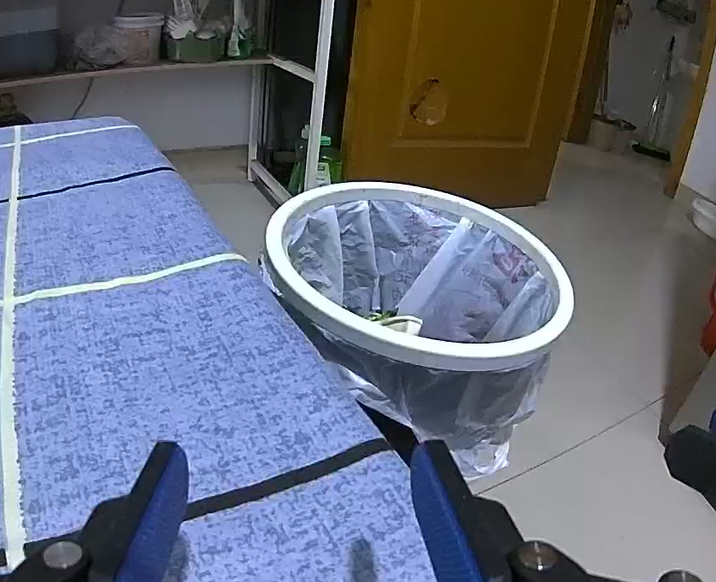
- What's the depth of the metal shelf rack seen at (325, 35) in this frame?
- 97.2 centimeters
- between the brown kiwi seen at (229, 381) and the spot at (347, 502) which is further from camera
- can't see any brown kiwi
- Of the two, the white-rimmed trash bin seen at (419, 356) and the spot at (86, 322), which is closest to the camera?
- the spot at (86, 322)
